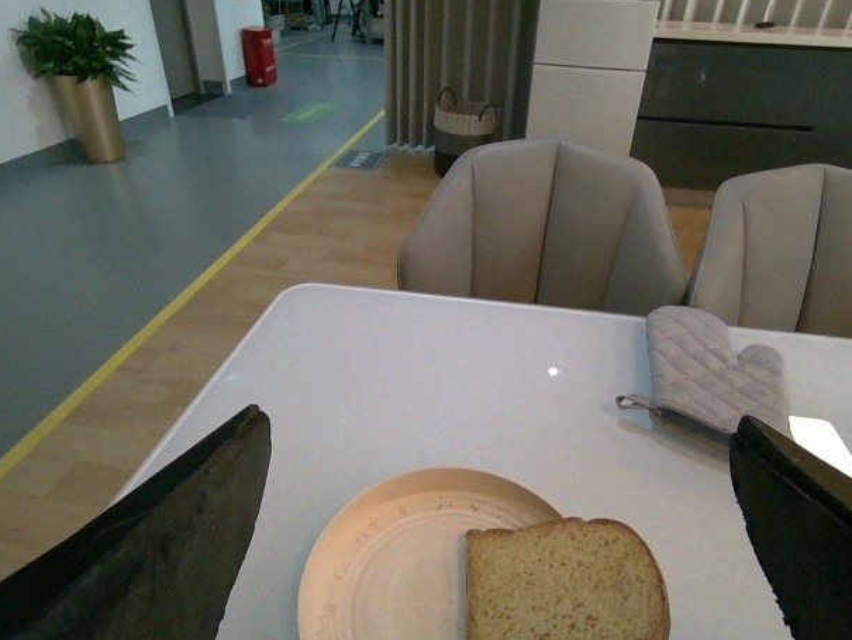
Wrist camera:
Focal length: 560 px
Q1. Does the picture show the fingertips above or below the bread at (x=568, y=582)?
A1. above

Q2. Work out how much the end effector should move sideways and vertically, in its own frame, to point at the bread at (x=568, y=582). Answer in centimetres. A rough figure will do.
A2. right by 8 cm, down by 30 cm

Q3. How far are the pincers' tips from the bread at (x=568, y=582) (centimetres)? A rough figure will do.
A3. about 35 cm

